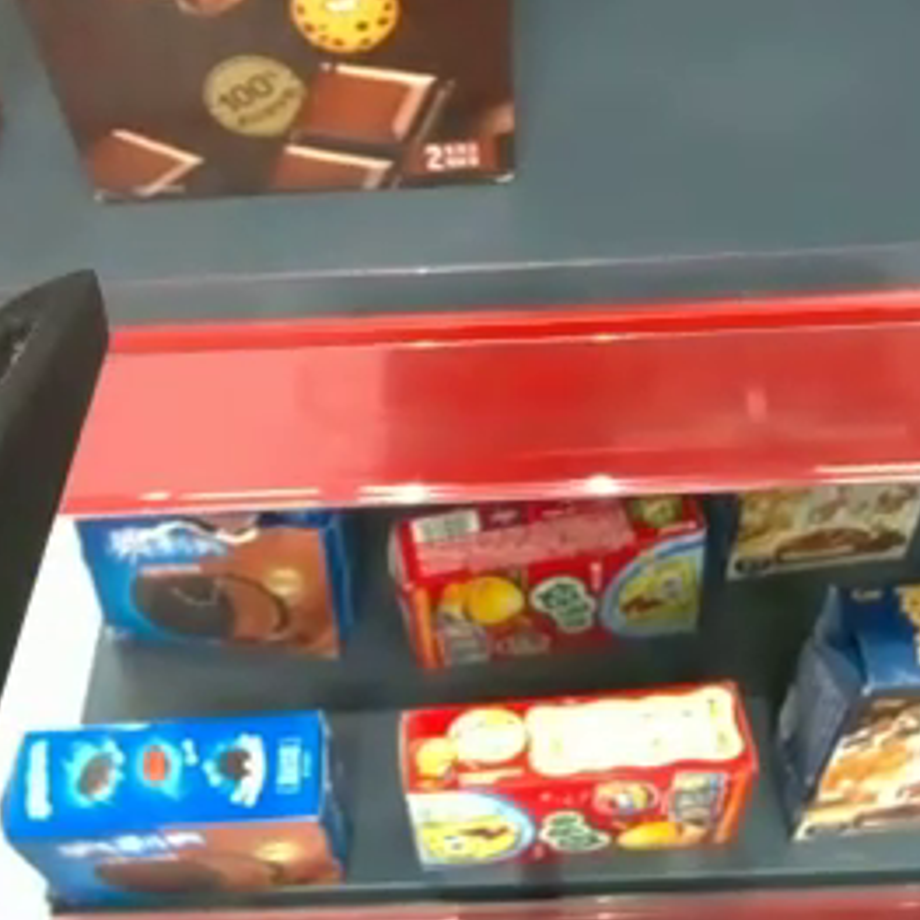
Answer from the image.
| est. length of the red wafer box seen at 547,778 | 13.7cm. |
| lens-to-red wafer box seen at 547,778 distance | 44.9cm. |
